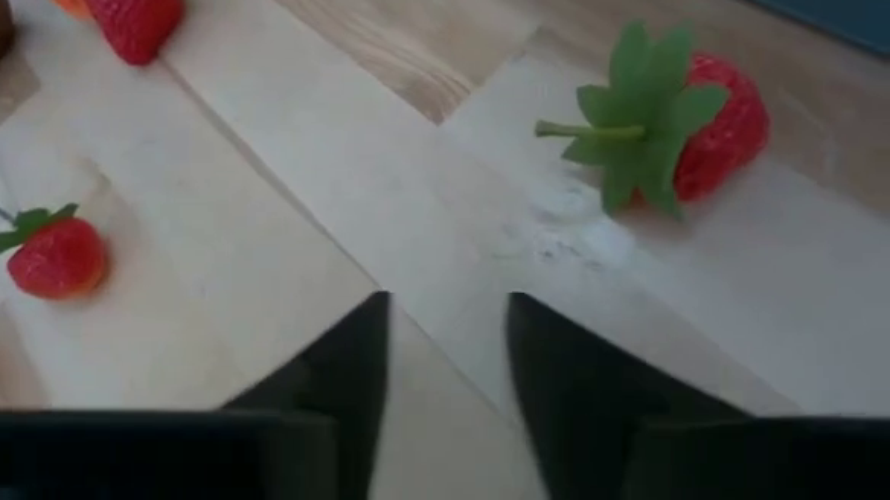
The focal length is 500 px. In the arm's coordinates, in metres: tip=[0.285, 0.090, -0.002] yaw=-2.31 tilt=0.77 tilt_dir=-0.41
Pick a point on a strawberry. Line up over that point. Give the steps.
Strawberry: at (678, 125)
Spot straight below the gripper: (463, 322)
Gap right in the image ≈ 0.048 m
Gap up in the image ≈ 0.029 m
Image right, in the arm's axes = (cos(yaw), sin(yaw)) = (cos(-2.31), sin(-2.31)) = (-0.674, -0.739)
Image up, in the arm's axes = (-sin(yaw), cos(yaw)) = (0.739, -0.674)
Move = gap right * image right + gap up * image up = 0.048 * (-0.674, -0.739) + 0.029 * (0.739, -0.674) = (-0.011, -0.055) m
Goal = tip + move = (0.285, 0.090) + (-0.011, -0.055) = (0.274, 0.035) m
Length of the move = sqrt((-0.011)^2 + (-0.055)^2) = 0.056 m
Lined up before the move (within 0.02 m)? 0.056 >= 0.02, so no
